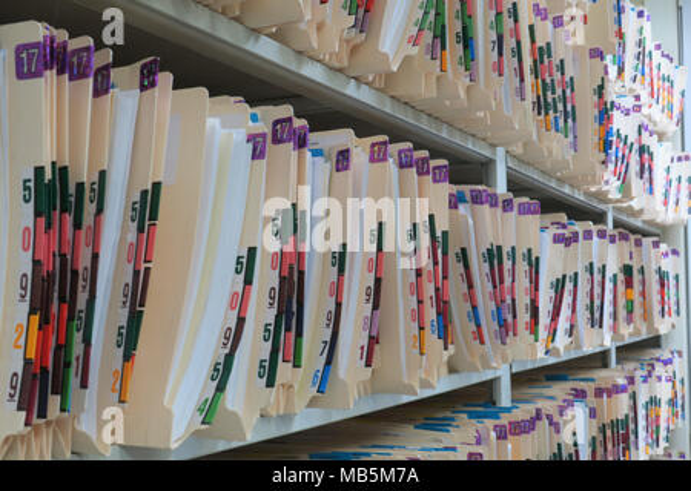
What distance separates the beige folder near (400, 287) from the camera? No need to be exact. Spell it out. one hundred eighteen centimetres
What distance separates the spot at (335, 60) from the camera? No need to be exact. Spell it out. one hundred fifteen centimetres
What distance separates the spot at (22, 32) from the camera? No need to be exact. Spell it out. eighty-four centimetres
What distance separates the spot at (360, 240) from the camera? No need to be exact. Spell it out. one hundred twelve centimetres
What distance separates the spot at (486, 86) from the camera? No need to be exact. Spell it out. one hundred forty-one centimetres
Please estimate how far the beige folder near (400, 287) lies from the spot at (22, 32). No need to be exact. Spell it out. forty-seven centimetres
